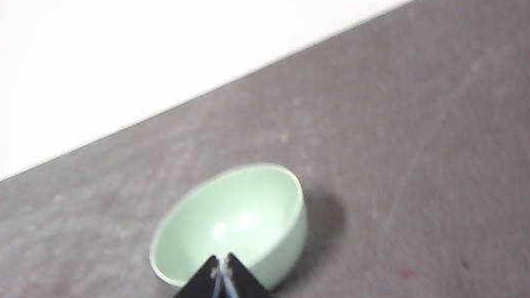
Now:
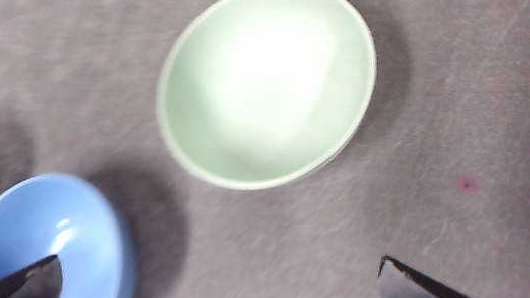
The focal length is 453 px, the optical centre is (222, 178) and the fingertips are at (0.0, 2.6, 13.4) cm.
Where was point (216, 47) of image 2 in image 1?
[198, 223]
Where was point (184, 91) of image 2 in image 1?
[175, 252]
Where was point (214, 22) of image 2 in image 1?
[195, 203]
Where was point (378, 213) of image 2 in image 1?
out of view
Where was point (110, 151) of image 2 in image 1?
out of view
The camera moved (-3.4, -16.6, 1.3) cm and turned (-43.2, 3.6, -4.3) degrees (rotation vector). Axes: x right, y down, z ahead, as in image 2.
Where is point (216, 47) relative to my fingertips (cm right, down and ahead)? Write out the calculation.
Same point in image 1: (198, 223)
Lens distortion: small
Without the rotation = (198, 223) rotated by (43.2, -3.6, 4.3) degrees = (169, -175)
Shift in y = -175 − 47 = -222 px
Pixels from centre = -175 − 178 = -353 px
Depth = (focal length × move down − pixels from centre × move ahead) ÷ shift = (453 × (-16.6) − (-353) × 1.3) ÷ (-222) = (-7519.8 − (-458.9)) ÷ (-222) = -7060.9 ÷ (-222) = 31.8 cm
Right of the camera = (x − centre x) × depth ÷ focal length = (216 − 222) × 31.8 ÷ 453 = -0.4 cm
Down from the camera = (y − centre y) × depth ÷ focal length = (47 − 178) × 31.8 ÷ 453 = -9.2 cm
From the fingertips = (right, down, depth) − fingertips = (-0.4, -9.2, 31.8) − (0.0, 2.6, 13.4) = (-0.4, -11.8, 18.4) cm
Between the fingers? no
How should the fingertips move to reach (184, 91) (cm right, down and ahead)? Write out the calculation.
Same point in image 1: (175, 252)
Lens distortion: small
Without the rotation = (175, 252) rotated by (43.2, -3.6, 4.3) degrees = (141, -134)
Shift in y = -134 − 91 = -225 px
Pixels from centre = -134 − 178 = -312 px
Depth = (focal length × move down − pixels from centre × move ahead) ÷ shift = (453 × (-16.6) − (-312) × 1.3) ÷ (-225) = (-7519.8 − (-405.6)) ÷ (-225) = -7114.2 ÷ (-225) = 31.6 cm
Right of the camera = (x − centre x) × depth ÷ focal length = (184 − 222) × 31.6 ÷ 453 = -2.7 cm
Down from the camera = (y − centre y) × depth ÷ focal length = (91 − 178) × 31.6 ÷ 453 = -6.1 cm
From the fingertips = (right, down, depth) − fingertips = (-2.7, -6.1, 31.6) − (0.0, 2.6, 13.4) = (-2.7, -8.7, 18.2) cm
Between the fingers? no
